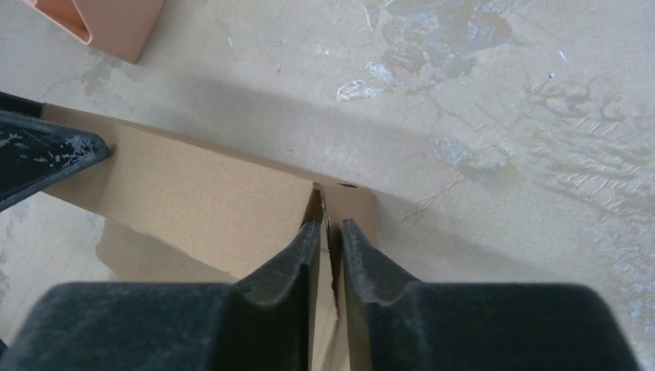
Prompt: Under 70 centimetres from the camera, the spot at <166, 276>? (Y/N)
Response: Y

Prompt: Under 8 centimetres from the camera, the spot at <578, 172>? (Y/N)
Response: N

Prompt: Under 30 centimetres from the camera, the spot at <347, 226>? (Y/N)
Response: Y

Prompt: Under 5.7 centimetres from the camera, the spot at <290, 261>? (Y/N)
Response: N

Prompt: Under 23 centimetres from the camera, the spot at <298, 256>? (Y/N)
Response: Y

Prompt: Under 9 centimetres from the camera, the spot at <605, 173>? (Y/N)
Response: N

